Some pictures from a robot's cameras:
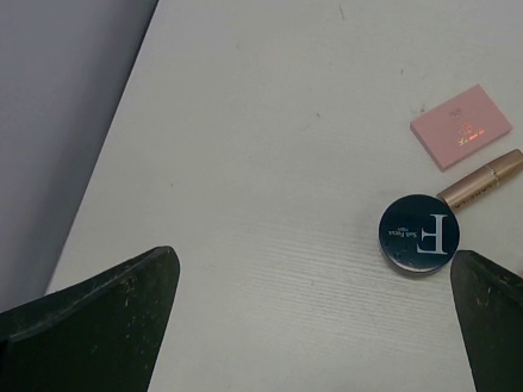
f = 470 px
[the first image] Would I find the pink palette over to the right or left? Right
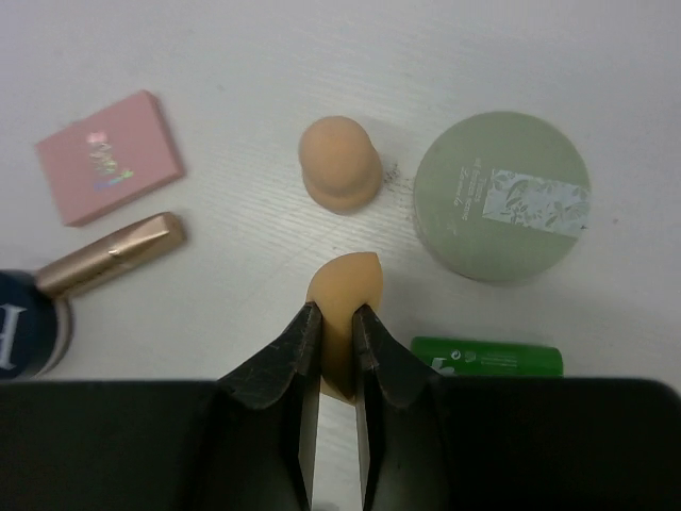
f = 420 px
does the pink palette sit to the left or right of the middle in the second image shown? Left
